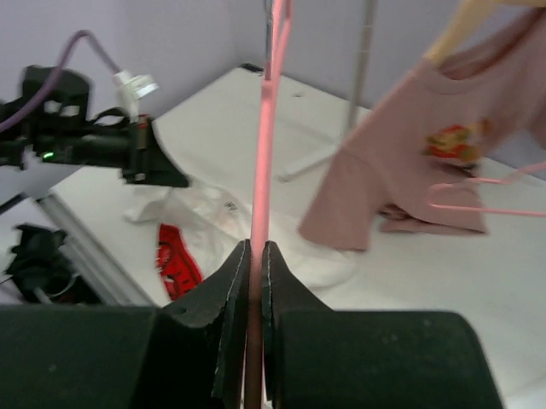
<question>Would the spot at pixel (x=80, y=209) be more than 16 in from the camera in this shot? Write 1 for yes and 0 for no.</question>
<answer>1</answer>
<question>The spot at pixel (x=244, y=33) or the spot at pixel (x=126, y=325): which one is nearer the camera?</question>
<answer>spot at pixel (x=126, y=325)</answer>
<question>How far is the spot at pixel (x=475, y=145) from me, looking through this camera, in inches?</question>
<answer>21.3</answer>
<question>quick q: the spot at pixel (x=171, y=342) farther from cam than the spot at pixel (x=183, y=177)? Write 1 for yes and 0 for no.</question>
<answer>0</answer>
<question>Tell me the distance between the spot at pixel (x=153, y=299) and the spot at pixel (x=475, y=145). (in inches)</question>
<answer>24.2</answer>
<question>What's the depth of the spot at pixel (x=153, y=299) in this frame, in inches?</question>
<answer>23.9</answer>
